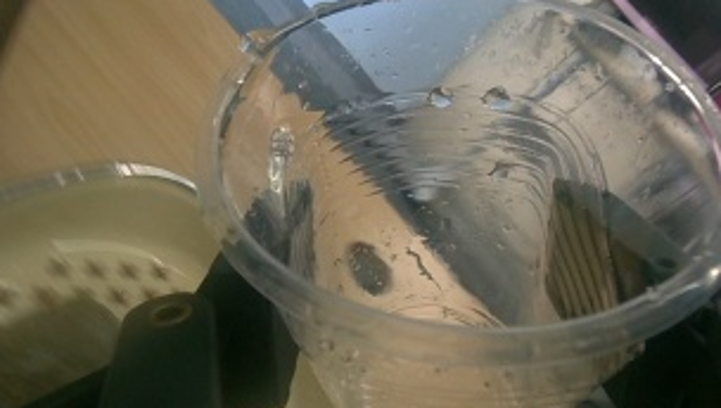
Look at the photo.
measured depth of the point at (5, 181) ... 297 millimetres
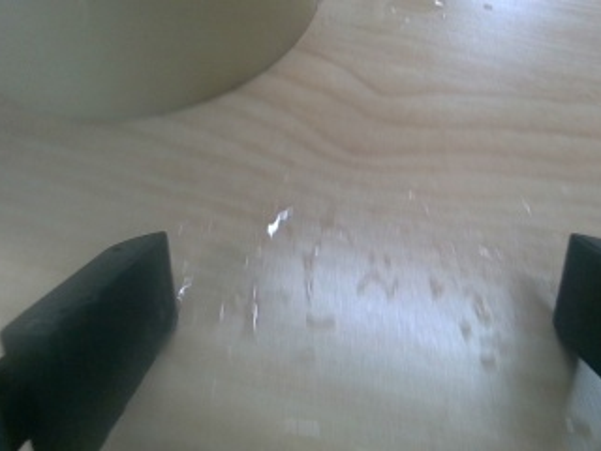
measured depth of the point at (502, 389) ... 91 millimetres
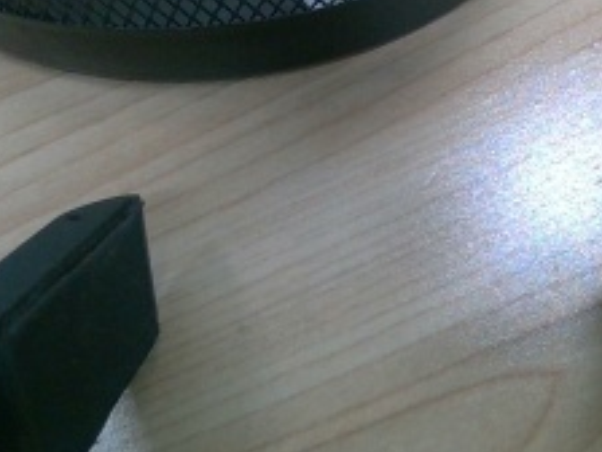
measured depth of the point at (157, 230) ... 122 millimetres
